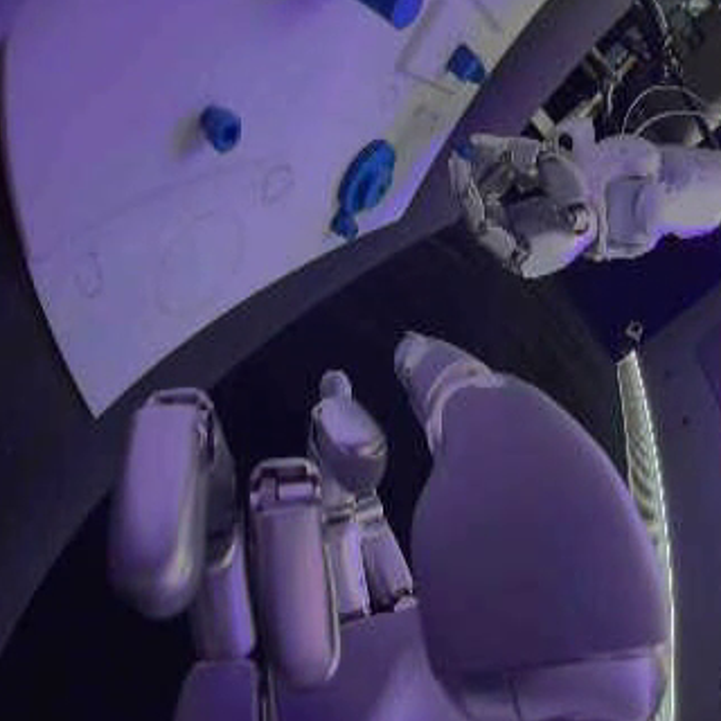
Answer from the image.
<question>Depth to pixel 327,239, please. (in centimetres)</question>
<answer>I'd say 30.1 centimetres.</answer>
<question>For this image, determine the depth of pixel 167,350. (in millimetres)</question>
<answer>Maybe 203 millimetres.</answer>
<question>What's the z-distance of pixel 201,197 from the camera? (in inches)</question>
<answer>Maybe 5.9 inches.</answer>
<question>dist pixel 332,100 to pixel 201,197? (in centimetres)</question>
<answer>The distance is about 8.9 centimetres.</answer>
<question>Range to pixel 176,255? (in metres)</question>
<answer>It's 0.161 metres away.</answer>
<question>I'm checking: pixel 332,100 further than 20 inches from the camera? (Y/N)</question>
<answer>N</answer>
